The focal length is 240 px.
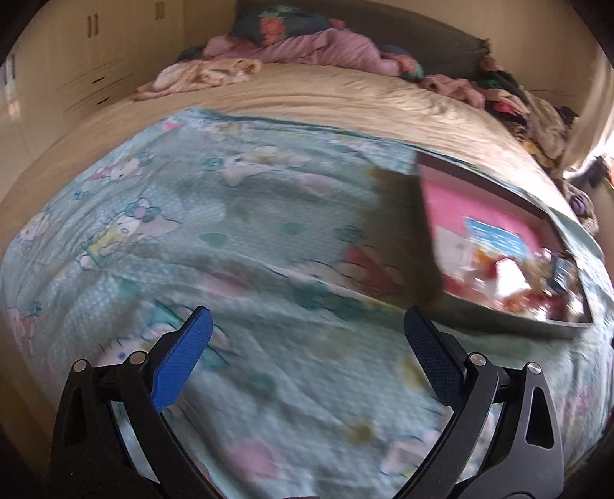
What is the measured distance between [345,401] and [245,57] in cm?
142.2

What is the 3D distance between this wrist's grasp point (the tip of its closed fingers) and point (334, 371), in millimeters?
48

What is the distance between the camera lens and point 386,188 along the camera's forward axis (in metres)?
0.261

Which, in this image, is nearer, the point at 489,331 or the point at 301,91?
the point at 489,331

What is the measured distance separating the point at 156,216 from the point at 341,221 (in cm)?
19.3

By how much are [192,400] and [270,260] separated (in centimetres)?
12.3

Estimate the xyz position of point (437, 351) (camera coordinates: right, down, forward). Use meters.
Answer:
(0.051, 0.041, 0.074)

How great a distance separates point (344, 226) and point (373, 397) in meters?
0.149

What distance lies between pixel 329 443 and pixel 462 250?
201 millimetres

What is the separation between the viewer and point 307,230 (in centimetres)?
21.3

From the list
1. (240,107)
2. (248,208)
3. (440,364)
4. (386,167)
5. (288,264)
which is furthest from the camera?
(240,107)

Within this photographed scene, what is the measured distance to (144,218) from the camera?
211mm

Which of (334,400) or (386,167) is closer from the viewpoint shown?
(334,400)

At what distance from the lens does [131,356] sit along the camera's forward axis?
0.198 ft

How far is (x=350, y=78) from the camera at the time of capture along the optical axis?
0.806m

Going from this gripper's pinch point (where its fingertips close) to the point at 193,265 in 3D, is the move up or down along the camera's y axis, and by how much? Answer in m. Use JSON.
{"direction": "up", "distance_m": 0.019}

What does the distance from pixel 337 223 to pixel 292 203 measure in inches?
1.94

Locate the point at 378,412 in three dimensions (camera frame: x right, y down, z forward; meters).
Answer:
(0.046, 0.105, 0.117)

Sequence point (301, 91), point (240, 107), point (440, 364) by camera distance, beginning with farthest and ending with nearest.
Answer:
point (301, 91) → point (240, 107) → point (440, 364)

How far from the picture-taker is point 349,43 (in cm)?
94.3

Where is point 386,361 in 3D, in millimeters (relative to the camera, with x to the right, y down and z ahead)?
(54, 78, 138)

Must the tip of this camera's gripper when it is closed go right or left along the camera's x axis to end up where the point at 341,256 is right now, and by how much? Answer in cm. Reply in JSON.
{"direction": "right", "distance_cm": 3.0}

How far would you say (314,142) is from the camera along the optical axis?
0.327 m

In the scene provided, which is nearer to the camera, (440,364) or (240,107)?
(440,364)

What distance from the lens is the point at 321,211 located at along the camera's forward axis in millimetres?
228

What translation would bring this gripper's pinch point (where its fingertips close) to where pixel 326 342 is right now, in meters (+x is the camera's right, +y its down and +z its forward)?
(0.013, 0.028, 0.013)

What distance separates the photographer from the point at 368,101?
553mm
